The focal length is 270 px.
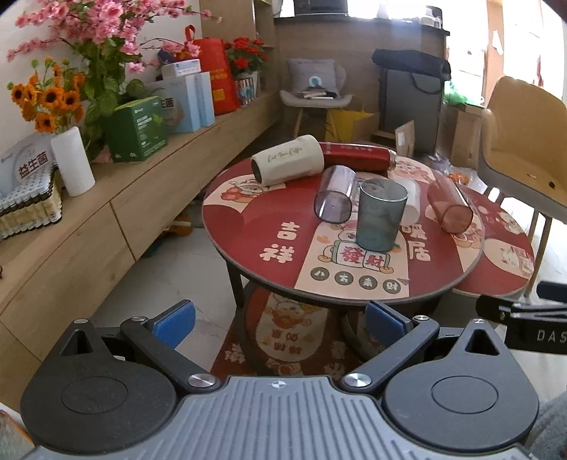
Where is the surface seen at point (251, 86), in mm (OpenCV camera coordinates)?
(-160, -864, 1309)

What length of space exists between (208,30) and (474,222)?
1841 millimetres

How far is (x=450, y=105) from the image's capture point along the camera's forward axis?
5.034ft

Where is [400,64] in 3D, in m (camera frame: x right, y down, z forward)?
(0.804, -1.169, 1.345)

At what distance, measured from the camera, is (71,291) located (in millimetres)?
491

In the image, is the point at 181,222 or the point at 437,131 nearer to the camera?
the point at 181,222

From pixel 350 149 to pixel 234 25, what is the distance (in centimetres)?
143.3

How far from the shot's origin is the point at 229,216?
1.515 ft

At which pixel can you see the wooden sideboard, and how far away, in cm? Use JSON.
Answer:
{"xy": [88, 226], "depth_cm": 53.6}

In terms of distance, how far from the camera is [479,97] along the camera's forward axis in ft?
8.38

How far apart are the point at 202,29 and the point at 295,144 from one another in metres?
1.55

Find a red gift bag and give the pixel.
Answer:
(216, 80)

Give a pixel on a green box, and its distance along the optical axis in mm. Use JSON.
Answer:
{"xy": [136, 128], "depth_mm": 675}

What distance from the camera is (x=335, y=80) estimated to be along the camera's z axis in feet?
5.28

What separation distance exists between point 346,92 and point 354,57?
30.4 centimetres

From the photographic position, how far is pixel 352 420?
4.5 centimetres

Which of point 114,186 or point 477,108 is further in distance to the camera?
point 477,108

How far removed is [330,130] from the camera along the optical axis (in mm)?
1708

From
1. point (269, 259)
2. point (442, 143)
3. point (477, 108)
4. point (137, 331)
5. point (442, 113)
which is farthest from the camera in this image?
point (442, 143)

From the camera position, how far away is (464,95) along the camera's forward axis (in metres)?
1.45
